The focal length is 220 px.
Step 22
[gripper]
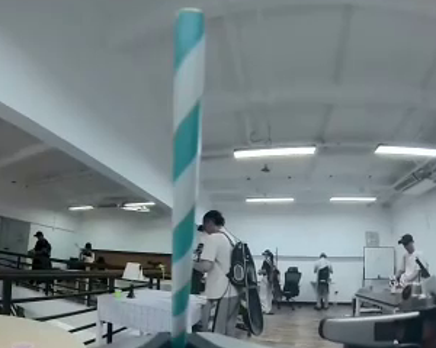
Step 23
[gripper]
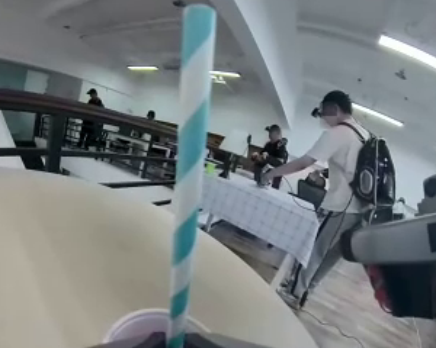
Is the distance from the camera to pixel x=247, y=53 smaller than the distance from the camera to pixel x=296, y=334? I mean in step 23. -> No
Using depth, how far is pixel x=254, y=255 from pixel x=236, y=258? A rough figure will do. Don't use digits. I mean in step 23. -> Seven feet
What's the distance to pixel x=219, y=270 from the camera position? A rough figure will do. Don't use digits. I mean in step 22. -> Six feet
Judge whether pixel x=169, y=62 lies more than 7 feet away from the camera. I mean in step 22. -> Yes
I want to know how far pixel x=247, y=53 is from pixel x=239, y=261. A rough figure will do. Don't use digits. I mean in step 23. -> Nine feet
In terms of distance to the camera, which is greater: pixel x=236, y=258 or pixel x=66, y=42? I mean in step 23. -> Pixel x=66, y=42
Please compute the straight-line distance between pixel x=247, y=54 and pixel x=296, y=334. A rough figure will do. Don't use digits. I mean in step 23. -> Nine feet
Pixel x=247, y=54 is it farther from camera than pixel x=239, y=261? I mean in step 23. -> Yes
